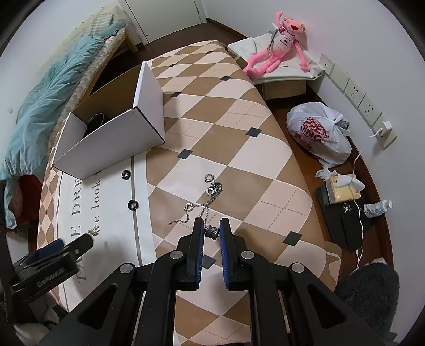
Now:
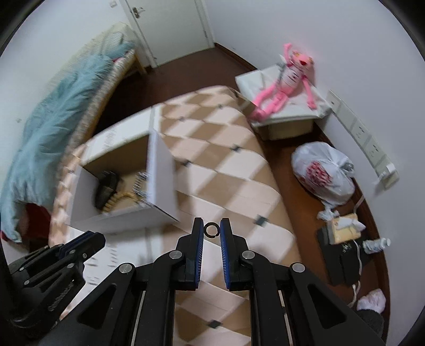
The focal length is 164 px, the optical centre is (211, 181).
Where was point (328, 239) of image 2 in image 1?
[328, 199]
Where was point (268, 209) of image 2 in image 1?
[260, 122]
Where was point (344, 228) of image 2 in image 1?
[343, 186]
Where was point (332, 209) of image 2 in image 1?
[330, 169]
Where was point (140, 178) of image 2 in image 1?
hidden
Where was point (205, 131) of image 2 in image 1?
[195, 70]
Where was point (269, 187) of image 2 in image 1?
[260, 104]
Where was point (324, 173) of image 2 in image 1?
[320, 127]
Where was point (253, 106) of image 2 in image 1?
[244, 61]
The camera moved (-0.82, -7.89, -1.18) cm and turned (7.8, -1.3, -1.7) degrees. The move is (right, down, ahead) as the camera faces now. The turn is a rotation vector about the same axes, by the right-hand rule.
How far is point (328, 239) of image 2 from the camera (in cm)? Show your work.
In image 1: (328, 199)
Lens distortion: too large to triangulate
Depth by eye ≈ 48.1 cm
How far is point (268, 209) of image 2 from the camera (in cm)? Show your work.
In image 1: (260, 122)
Lens distortion: too large to triangulate
Depth by eye ≈ 19.8 cm
